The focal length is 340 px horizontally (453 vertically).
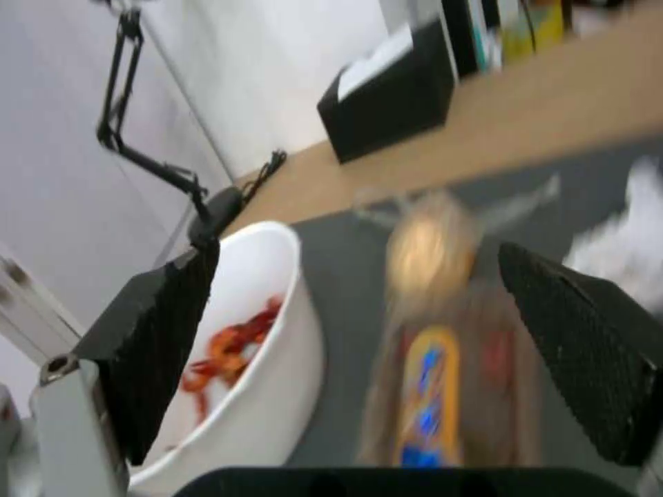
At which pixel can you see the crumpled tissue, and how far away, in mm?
(635,241), 208 mm

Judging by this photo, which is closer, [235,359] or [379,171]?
[235,359]

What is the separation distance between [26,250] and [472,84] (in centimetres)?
99.3

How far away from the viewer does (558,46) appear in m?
0.479

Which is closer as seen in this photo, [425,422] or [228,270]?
[425,422]

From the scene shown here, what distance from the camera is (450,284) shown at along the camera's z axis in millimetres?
288

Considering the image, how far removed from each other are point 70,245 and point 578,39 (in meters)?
1.104

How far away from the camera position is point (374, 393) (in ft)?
0.816

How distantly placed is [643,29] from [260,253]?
0.486 m

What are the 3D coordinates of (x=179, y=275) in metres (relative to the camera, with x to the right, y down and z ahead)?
(-0.045, 0.006, 0.098)

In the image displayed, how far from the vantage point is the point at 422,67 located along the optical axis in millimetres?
510

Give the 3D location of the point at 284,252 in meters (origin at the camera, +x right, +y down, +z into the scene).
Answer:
(-0.052, 0.003, 0.358)

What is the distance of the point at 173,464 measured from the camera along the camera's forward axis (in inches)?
8.54

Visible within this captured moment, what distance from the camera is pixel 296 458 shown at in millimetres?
284

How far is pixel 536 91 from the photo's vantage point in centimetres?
44.1

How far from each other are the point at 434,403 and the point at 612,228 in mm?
144

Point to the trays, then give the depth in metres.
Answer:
(435, 386), 0.234 metres

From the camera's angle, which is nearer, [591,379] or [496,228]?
[591,379]

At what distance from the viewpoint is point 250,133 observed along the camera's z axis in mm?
940
